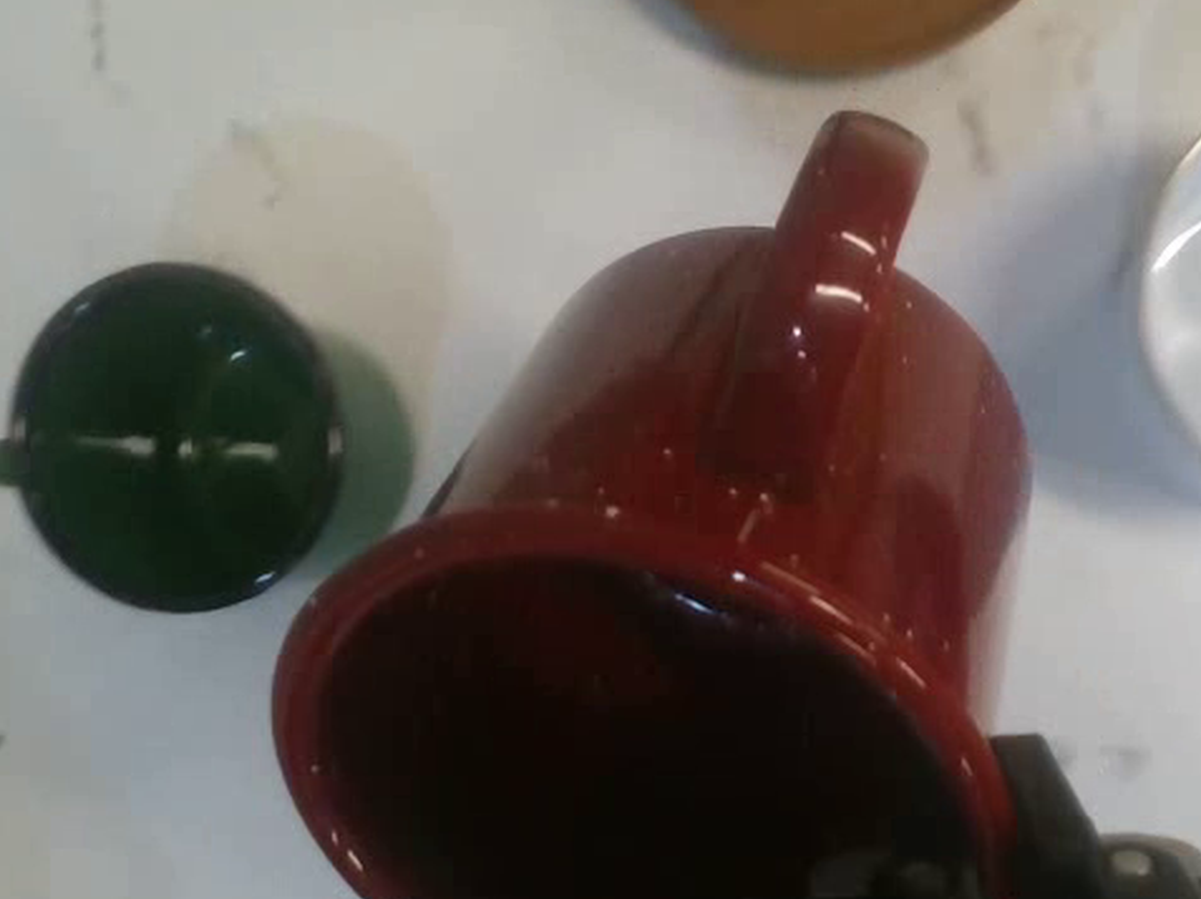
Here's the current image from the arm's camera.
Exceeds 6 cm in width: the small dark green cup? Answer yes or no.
yes
